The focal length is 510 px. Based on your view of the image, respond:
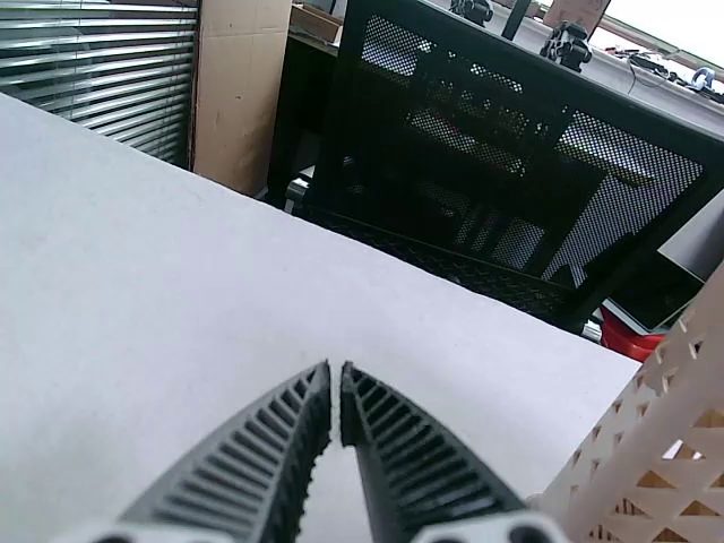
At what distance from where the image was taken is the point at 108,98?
716 millimetres

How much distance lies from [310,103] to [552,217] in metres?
0.879

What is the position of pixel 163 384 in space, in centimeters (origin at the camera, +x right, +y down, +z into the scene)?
(-9.4, 5.2, 24.1)

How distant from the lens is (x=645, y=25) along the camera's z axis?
187.8 centimetres

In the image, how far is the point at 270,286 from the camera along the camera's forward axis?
1.082ft

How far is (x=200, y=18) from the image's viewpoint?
84.2 centimetres

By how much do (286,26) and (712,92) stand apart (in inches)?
58.91

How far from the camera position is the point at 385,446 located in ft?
0.337

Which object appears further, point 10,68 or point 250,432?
point 10,68

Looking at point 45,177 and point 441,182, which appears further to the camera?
point 441,182

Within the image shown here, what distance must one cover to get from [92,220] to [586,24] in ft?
5.796

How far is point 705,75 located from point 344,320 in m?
1.992

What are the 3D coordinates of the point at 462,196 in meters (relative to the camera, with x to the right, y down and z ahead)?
(0.117, -0.091, 0.607)

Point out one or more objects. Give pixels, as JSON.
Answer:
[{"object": "black mesh chair", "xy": [498, 170]}]

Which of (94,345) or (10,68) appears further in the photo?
(10,68)

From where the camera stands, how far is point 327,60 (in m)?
1.268

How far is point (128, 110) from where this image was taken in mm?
764

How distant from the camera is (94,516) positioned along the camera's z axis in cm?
18.3
